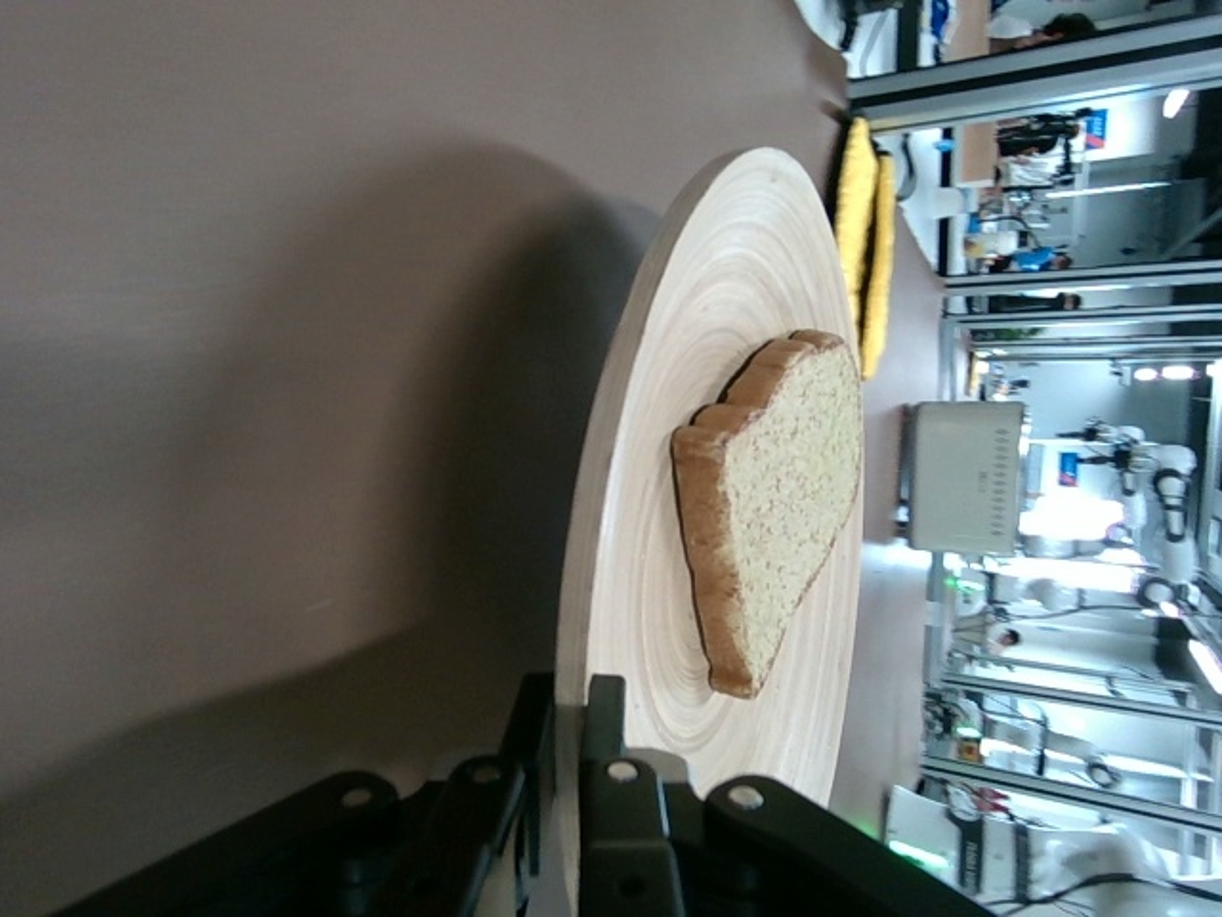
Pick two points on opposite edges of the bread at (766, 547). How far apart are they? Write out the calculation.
Actual size ≈ 13.1 cm
Opposite edges: (766, 344), (766, 675)
Size in pixels = 675 - 344 = 331 px
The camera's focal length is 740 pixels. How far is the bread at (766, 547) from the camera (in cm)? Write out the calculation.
Distance from the camera = focal length * actual size / size in pixels = 740 * 13.1 / 331 = 29.3 cm
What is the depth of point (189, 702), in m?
0.146
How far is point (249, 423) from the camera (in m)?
0.156
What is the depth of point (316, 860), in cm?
10.0
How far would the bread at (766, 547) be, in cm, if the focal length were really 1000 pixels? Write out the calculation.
Distance from the camera = focal length * actual size / size in pixels = 1000 * 13.1 / 331 = 39.6 cm
